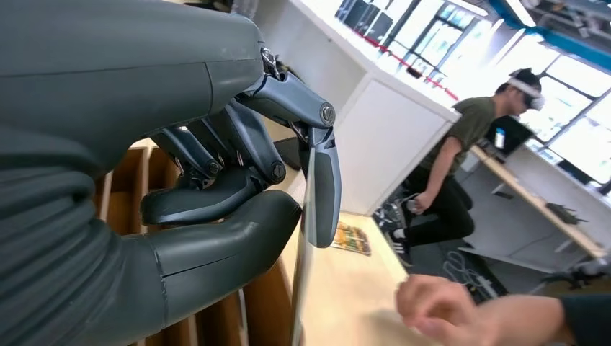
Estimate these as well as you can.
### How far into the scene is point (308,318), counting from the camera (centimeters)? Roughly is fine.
Maybe 35 cm.

